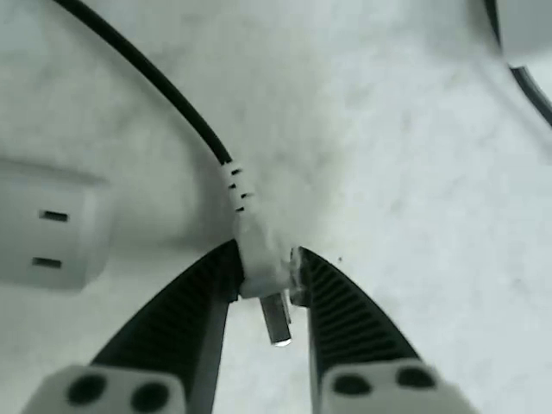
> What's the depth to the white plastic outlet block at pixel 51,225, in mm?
107 millimeters
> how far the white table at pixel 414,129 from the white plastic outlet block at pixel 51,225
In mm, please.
114 millimeters
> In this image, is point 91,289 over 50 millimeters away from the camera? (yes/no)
yes
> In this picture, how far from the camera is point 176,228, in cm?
12.1 centimeters
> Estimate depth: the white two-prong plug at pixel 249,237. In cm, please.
11.4 centimeters
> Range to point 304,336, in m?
0.133 meters
